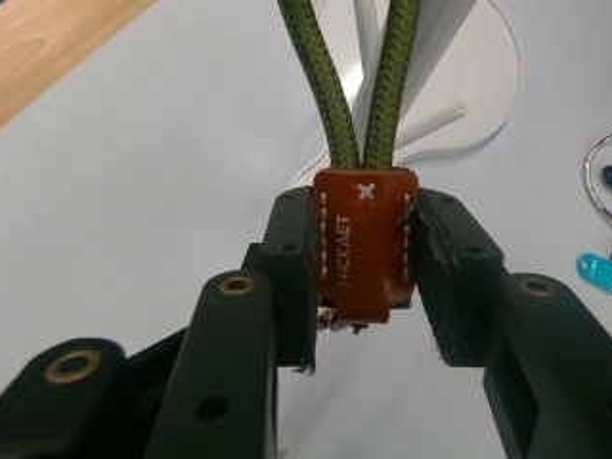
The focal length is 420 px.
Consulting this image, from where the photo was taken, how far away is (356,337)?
0.269m

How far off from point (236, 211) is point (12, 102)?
17.6cm

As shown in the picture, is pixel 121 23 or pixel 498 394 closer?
pixel 498 394

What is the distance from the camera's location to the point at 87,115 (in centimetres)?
28.5

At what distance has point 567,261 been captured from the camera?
11.65 inches

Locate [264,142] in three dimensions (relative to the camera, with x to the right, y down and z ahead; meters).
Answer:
(-0.028, -0.061, 0.294)

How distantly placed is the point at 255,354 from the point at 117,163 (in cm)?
25.5

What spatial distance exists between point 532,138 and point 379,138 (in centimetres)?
27.8

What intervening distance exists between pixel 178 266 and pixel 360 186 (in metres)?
0.198

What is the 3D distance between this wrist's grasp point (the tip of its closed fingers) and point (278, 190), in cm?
18.4

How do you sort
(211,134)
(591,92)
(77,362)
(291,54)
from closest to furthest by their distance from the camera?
(77,362) → (211,134) → (291,54) → (591,92)

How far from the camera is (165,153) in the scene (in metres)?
0.285

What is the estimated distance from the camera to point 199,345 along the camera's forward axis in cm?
6.2

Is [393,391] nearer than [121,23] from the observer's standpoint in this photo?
Yes

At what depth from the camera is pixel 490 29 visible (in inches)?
12.69

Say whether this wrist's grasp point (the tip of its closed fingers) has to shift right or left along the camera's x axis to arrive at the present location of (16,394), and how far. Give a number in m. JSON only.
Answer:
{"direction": "left", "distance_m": 0.050}

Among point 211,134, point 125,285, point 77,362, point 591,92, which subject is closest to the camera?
point 77,362

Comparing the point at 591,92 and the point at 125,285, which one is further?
the point at 591,92

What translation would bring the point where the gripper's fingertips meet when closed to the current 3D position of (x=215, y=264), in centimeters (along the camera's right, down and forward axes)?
(-7.1, 2.7, 16.4)

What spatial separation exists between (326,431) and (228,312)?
21.7 centimetres

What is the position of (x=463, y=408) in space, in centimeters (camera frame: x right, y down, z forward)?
(10.4, 11.8, 26.5)

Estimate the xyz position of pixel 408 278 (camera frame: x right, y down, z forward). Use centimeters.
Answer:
(2.5, 1.2, 9.9)

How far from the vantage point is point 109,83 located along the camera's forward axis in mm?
293

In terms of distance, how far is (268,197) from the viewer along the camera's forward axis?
28.5 cm

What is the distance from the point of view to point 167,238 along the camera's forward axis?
0.272 m

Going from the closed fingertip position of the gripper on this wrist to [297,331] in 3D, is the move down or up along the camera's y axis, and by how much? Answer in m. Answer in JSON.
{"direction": "down", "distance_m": 0.024}
